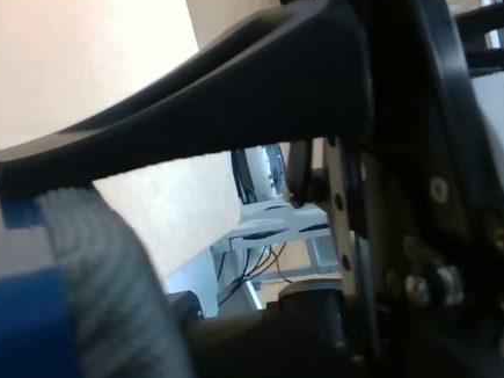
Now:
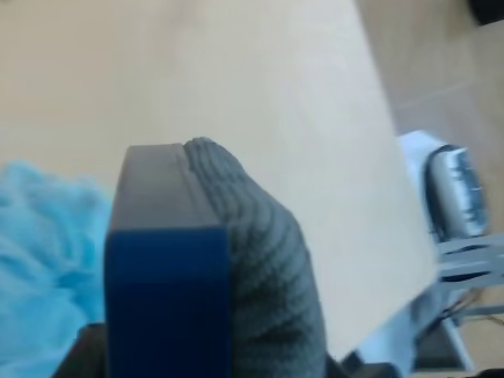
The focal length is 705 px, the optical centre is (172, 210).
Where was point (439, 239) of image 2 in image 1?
[245, 201]
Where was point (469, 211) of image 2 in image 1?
[273, 176]
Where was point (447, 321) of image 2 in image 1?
[248, 284]
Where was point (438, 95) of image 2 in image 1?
hidden
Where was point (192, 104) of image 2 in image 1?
out of view
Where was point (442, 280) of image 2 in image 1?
[243, 237]
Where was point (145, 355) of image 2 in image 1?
moved
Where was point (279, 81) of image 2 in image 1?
[93, 6]
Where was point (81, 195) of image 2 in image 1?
out of view
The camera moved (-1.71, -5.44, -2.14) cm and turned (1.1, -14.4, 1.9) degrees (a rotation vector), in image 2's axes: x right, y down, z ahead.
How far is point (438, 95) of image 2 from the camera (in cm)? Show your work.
Same point in image 1: hidden, so can't triangulate
Estimated depth ~ 279.1 cm
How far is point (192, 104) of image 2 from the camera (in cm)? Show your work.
Same point in image 1: out of view, so can't triangulate
Estimated depth ~ 59.9 cm
